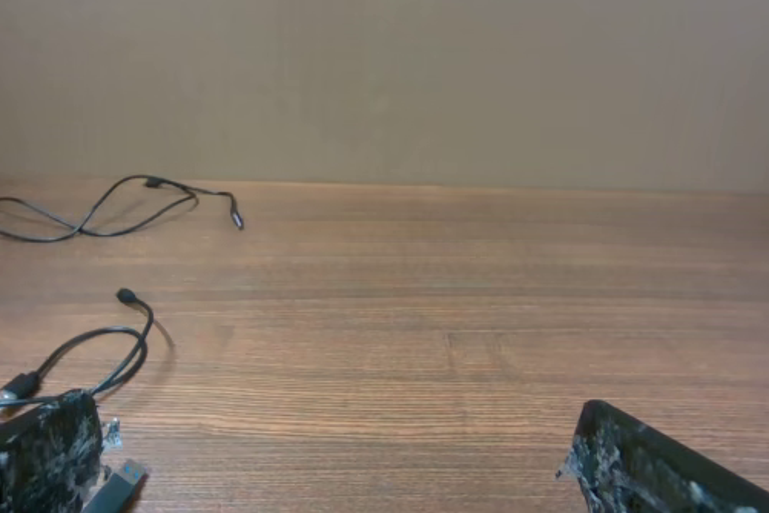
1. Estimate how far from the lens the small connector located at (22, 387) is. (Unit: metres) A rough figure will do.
It's about 0.32m away.
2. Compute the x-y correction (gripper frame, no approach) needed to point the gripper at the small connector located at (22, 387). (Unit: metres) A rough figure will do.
It's 0.21m to the left and 0.15m down in the gripper's frame.
